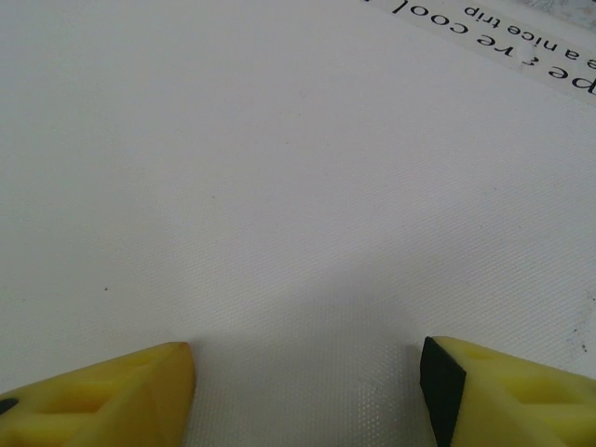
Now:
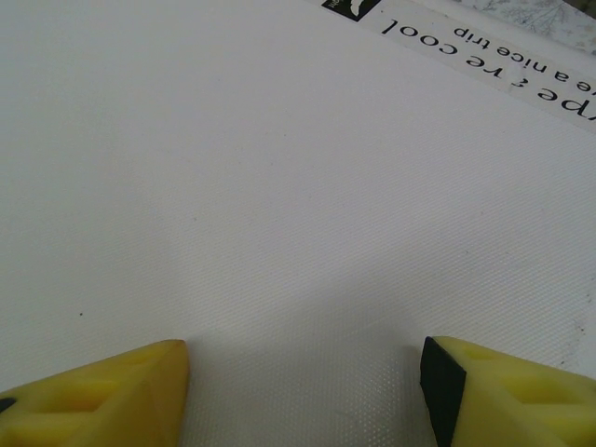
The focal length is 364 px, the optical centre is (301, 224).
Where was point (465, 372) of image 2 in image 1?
on the gripper
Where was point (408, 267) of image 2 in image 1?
[413, 238]
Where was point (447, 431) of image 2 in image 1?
on the gripper
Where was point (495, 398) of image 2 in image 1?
on the gripper
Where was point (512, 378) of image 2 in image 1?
on the gripper
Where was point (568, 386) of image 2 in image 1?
on the gripper
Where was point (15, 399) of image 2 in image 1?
on the gripper
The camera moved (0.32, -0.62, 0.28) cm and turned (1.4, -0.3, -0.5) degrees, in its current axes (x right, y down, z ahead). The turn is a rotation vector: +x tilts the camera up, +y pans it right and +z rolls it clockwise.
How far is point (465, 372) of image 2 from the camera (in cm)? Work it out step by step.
In image 1: it moves with the camera, so can't triangulate
Depth by eye: about 7.2 cm
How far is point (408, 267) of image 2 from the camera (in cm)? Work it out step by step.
In image 1: (413, 238)
Lens distortion: small
Without the rotation = (413, 238) rotated by (-1.4, 0.3, 0.5) degrees = (415, 248)
Shift in y = 248 - 267 = -19 px
Pixels from centre = 248 - 224 = 24 px
Depth = (focal length * move down - pixels from centre * move ahead) / shift = (364 * (-0.62) - 24 * 0.28) / (-19) = (-225.68 - 6.72) / (-19) = -232.4 / (-19) = 12.2 cm
